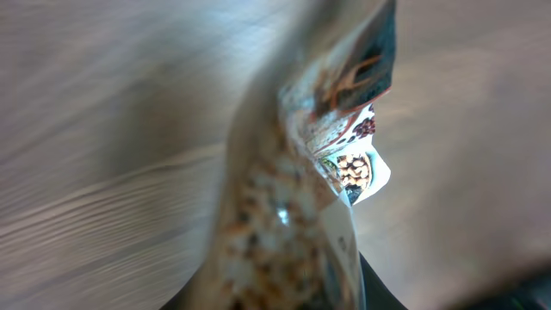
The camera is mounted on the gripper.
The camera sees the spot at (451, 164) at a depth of 0.341 m.
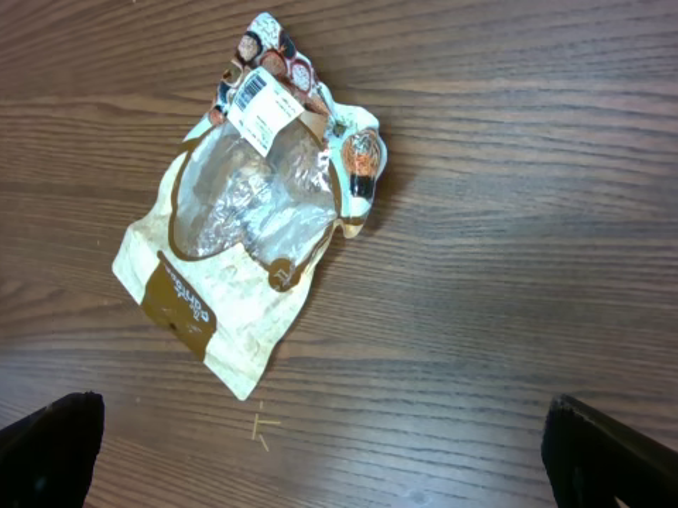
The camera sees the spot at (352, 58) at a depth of 0.286 m.
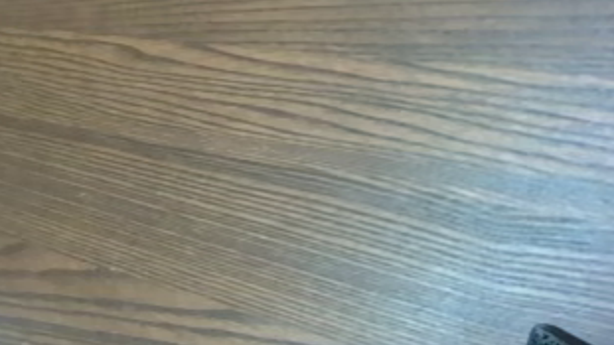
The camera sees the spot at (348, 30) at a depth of 0.395 m.
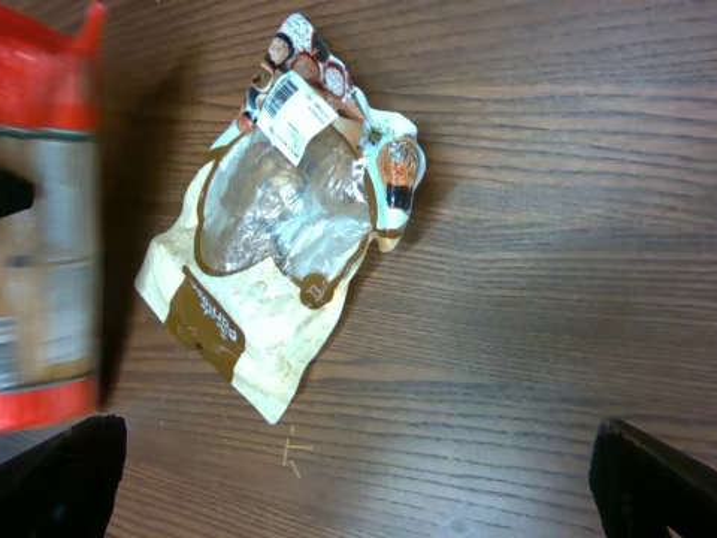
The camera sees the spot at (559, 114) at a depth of 0.253 m.
